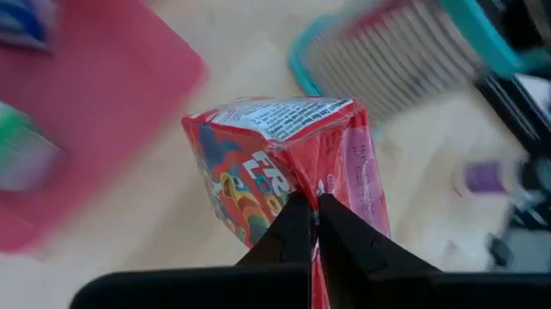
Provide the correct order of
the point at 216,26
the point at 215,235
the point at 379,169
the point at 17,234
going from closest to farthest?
1. the point at 17,234
2. the point at 215,235
3. the point at 216,26
4. the point at 379,169

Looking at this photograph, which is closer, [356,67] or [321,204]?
[321,204]

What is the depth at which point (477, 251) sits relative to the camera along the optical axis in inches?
17.88

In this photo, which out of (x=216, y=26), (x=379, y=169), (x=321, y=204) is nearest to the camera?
(x=321, y=204)

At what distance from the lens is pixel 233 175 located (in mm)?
131

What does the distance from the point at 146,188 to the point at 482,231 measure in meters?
0.47

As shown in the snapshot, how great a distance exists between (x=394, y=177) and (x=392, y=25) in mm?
213

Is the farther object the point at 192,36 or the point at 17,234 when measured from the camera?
the point at 192,36

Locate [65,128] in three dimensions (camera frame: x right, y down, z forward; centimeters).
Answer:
(-17.7, -2.2, 26.6)

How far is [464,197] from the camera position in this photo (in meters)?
0.46

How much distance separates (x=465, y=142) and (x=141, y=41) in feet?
1.53

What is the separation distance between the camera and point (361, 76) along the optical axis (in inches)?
12.29

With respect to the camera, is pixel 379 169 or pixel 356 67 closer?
pixel 356 67

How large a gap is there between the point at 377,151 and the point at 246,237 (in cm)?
29.9

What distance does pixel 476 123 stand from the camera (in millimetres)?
491

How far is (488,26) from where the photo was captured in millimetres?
208

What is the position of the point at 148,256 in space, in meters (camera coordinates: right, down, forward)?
(-0.112, 0.090, 0.280)

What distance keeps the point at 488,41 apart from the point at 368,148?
0.555 feet

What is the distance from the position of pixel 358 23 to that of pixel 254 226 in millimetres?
228

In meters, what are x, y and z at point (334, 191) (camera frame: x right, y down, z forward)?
(0.021, 0.013, 0.109)

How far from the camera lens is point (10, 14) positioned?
0.23 m

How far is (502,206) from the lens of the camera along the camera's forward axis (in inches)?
19.36

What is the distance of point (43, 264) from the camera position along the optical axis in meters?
0.25
